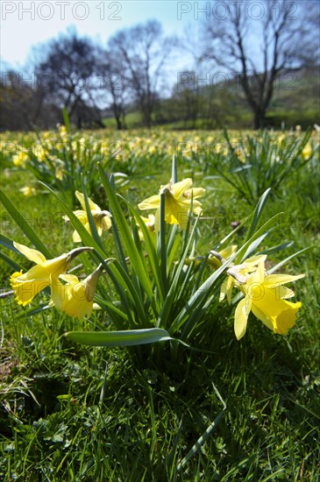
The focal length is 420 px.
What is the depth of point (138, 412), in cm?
44.7
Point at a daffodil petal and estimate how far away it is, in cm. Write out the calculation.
Pixel: (241, 317)
Edges: (237, 339), (245, 296)
Apparent size = √((245 − 237)² + (339 − 296)²) = 44 px
Actual size ≈ 3.9 cm
Depth = focal length × actual size / apparent size = 420 × 3.9 / 44 = 37.2 cm
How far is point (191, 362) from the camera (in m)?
0.508
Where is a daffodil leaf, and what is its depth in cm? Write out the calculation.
Pixel: (126, 236)
Edges: (98, 164), (152, 301)
Apparent size = √((152 − 98)² + (301 − 164)²) = 147 px
Actual size ≈ 15.7 cm
Depth = focal length × actual size / apparent size = 420 × 15.7 / 147 = 44.9 cm
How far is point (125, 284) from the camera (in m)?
0.479
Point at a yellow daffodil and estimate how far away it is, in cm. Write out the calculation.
Pixel: (39, 272)
Edges: (13, 290), (88, 247)
Apparent size = √((88 − 13)² + (290 − 247)²) = 86 px
Actual size ≈ 8.1 cm
Depth = focal length × actual size / apparent size = 420 × 8.1 / 86 = 39.6 cm
